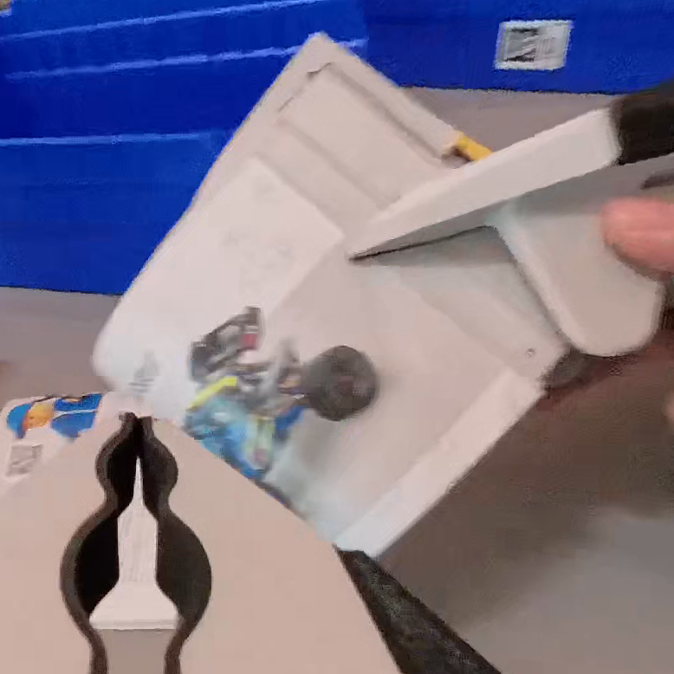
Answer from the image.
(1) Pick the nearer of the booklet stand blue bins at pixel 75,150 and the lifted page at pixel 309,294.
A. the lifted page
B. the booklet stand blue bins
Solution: A
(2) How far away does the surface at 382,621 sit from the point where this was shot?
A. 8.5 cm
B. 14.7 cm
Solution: A
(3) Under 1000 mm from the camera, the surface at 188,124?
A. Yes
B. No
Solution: A
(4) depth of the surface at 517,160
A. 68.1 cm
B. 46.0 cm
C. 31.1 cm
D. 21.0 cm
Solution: D
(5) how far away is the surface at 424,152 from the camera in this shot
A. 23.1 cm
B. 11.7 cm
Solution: A
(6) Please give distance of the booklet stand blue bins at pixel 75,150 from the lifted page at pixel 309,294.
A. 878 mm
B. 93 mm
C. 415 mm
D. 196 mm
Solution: D
